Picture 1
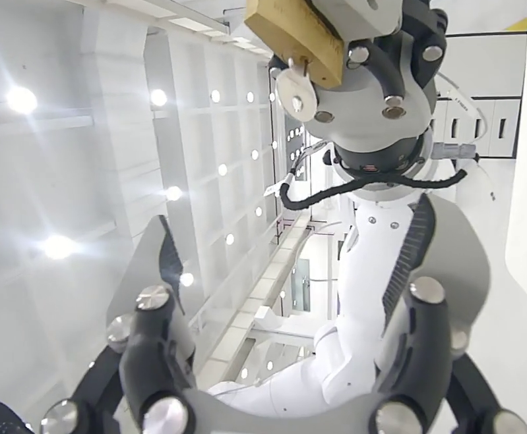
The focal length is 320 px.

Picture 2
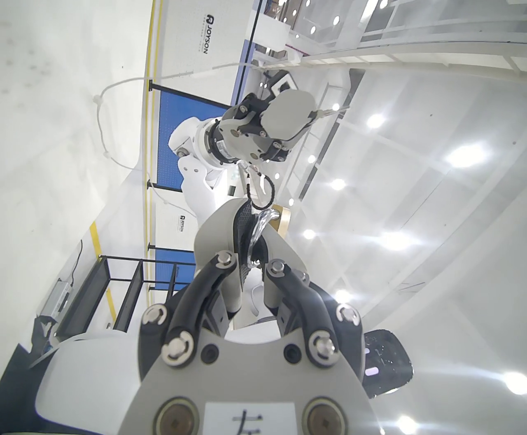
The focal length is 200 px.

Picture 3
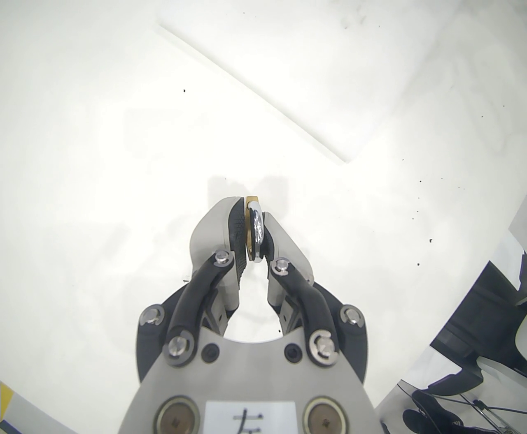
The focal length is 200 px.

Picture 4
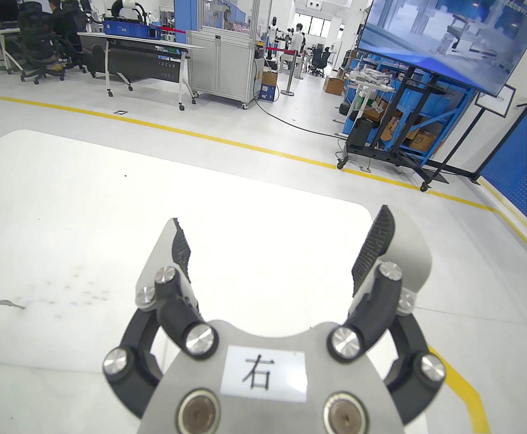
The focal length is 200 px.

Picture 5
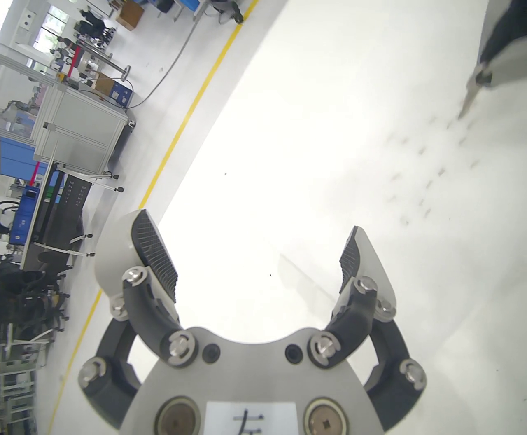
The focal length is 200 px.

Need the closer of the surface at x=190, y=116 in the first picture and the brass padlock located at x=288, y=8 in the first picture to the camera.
the brass padlock located at x=288, y=8 in the first picture
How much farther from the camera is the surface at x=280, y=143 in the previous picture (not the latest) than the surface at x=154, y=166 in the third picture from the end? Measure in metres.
2.21 metres
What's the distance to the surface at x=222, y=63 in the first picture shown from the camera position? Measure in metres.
5.40 metres
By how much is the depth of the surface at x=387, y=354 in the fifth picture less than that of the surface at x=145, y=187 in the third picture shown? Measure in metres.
0.09 metres
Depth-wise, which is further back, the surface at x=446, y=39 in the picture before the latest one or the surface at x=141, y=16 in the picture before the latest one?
the surface at x=141, y=16 in the picture before the latest one
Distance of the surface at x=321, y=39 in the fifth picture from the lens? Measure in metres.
0.25 metres
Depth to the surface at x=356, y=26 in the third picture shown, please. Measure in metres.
0.16 metres
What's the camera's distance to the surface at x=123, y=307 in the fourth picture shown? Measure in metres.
0.24 metres
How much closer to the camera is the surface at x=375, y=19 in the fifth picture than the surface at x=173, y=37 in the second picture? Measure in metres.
2.06 metres
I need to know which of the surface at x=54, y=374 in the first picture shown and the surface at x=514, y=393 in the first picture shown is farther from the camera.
the surface at x=54, y=374 in the first picture shown
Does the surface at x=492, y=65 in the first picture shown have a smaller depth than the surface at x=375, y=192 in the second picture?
yes
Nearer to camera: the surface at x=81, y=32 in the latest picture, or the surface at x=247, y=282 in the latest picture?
the surface at x=247, y=282 in the latest picture
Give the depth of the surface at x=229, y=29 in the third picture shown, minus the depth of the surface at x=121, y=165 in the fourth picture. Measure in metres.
-0.29 metres
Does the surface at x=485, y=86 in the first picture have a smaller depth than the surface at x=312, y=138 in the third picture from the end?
no
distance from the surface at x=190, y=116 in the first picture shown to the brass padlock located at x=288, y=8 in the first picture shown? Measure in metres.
5.07 metres
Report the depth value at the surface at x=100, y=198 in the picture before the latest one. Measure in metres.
0.36 metres
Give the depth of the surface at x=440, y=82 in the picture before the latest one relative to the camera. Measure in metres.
2.02 metres
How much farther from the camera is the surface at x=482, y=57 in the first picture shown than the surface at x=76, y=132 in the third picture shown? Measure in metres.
1.46 metres
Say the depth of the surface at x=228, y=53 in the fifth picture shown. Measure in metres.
1.61 metres
